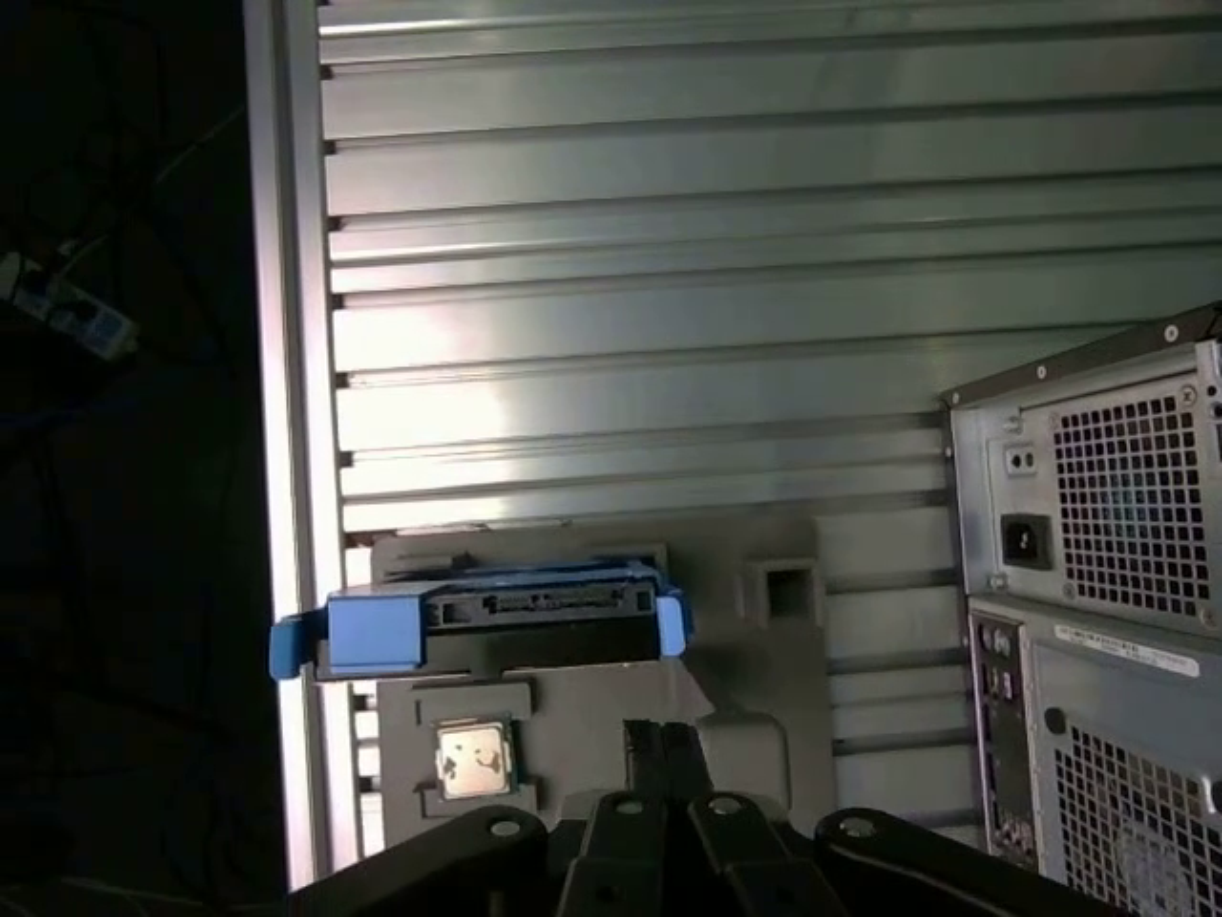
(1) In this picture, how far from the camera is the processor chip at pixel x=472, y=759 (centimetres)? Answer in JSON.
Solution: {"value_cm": 34.7}
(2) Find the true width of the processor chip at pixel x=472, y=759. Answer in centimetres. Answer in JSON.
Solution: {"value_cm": 3.4}
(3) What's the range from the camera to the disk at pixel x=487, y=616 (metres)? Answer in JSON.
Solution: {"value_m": 0.217}
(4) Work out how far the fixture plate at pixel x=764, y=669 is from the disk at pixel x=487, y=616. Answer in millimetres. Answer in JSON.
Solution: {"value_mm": 194}
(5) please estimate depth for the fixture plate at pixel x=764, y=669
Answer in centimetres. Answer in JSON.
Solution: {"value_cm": 36.7}
